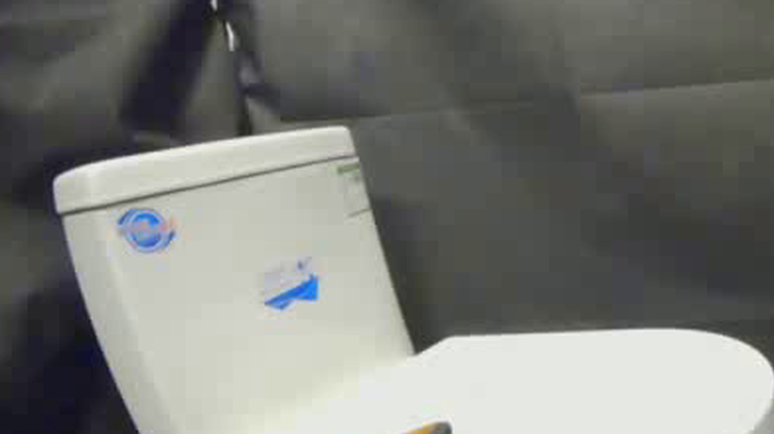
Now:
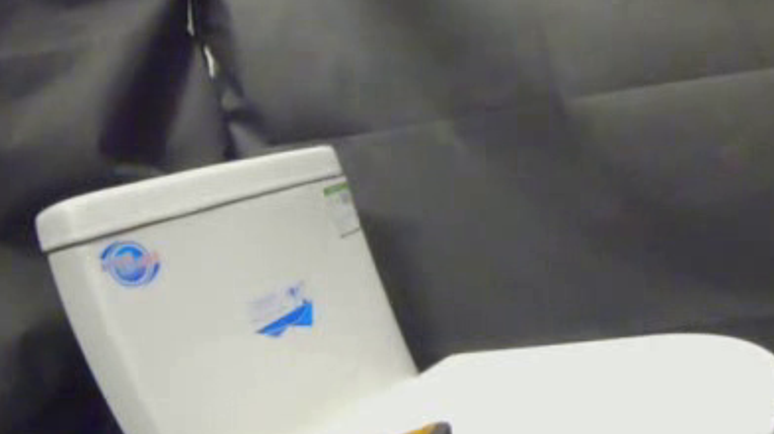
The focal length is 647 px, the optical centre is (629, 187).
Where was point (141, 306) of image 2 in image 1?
[152, 272]
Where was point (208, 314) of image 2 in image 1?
[216, 284]
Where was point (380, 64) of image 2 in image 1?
[398, 50]
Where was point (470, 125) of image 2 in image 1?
[483, 115]
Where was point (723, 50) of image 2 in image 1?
[734, 57]
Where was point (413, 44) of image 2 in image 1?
[433, 33]
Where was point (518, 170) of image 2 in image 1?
[525, 162]
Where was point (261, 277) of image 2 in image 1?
[271, 250]
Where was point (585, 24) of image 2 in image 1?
[602, 24]
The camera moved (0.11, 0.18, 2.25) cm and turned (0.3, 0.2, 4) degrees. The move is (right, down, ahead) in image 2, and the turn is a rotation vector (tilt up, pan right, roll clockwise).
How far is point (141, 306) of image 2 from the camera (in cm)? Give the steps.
Same point in image 1: (152, 272)
Lens distortion: too large to triangulate
Estimated depth: about 41.3 cm
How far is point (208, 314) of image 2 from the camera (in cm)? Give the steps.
Same point in image 1: (216, 284)
Lens distortion: too large to triangulate
Estimated depth: about 47.2 cm
